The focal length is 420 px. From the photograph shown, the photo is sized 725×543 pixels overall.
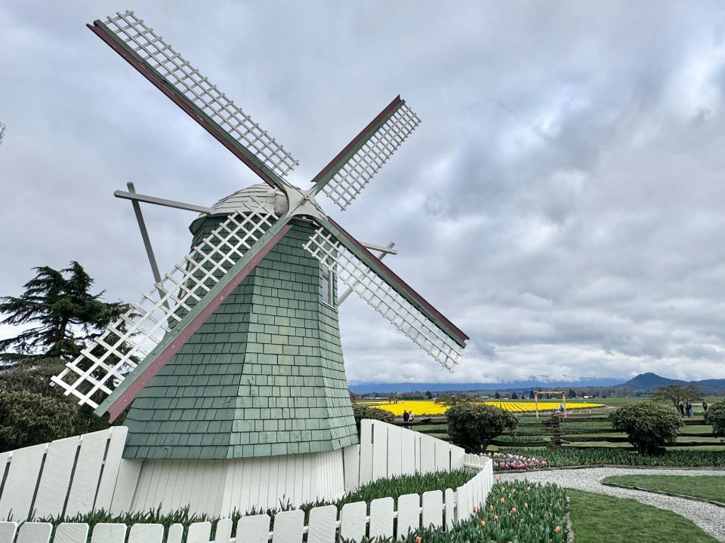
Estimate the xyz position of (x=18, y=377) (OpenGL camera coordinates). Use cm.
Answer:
(-1239, -382, -1514)

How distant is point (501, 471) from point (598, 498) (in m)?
4.97

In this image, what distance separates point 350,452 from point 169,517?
3730 millimetres

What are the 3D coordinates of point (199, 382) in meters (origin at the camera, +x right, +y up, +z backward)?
(-2.54, -1.74, -6.56)

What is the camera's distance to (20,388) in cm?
1473

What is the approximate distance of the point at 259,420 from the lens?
20.6ft

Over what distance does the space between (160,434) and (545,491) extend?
680 cm

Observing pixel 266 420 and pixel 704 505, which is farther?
pixel 704 505

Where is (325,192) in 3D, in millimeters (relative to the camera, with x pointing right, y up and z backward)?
(-780, 1646, -8766)

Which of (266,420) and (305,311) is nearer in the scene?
(266,420)

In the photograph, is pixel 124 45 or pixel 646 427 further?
pixel 646 427

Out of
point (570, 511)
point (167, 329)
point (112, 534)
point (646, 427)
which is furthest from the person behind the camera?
point (646, 427)

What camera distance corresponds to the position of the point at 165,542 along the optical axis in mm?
4168

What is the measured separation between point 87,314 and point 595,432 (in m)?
24.3

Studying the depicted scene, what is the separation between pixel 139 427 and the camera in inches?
255

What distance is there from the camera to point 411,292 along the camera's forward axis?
8273 millimetres

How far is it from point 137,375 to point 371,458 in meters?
4.67

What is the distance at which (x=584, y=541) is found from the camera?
225 inches

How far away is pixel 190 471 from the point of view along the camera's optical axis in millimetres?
6184

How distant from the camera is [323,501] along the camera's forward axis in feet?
18.7

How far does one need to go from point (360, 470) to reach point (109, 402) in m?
4.79

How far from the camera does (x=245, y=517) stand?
4.00 m

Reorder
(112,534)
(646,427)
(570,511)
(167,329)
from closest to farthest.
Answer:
(112,534)
(167,329)
(570,511)
(646,427)
